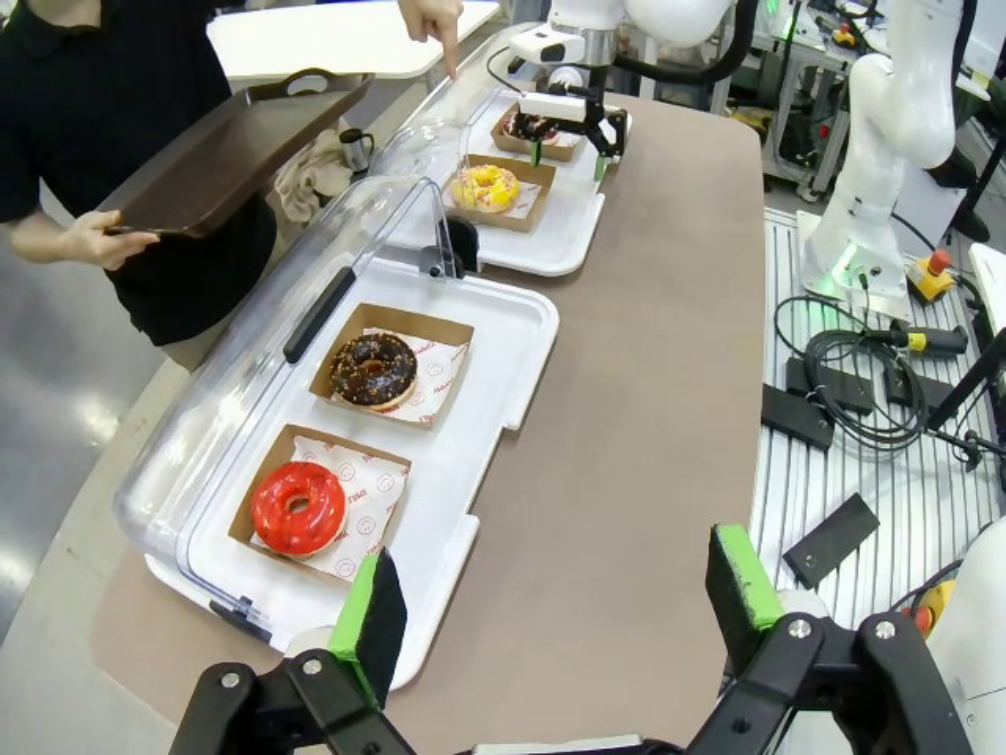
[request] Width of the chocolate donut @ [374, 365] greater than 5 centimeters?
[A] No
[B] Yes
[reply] [B]
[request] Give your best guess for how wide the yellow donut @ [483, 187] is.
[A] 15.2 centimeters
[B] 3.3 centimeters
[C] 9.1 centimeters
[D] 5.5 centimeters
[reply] [C]
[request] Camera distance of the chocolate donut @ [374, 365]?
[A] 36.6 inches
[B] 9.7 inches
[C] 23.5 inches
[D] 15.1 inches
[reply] [C]
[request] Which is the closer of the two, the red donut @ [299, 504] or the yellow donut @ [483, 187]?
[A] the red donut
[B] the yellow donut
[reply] [A]
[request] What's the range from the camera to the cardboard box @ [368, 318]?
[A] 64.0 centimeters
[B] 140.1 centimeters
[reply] [A]
